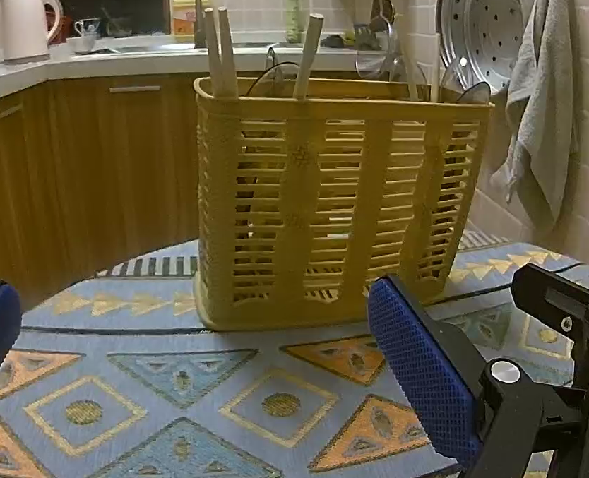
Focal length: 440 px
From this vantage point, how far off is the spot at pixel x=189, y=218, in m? Approximately 1.297 m
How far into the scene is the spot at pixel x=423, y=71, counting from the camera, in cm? Approximately 104.2 cm
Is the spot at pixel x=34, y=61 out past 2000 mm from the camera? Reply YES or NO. NO
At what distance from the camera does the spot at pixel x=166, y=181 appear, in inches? Approximately 48.3 in
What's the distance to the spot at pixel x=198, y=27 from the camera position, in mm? Approximately 1405 mm
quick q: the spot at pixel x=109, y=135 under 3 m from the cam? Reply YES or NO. YES
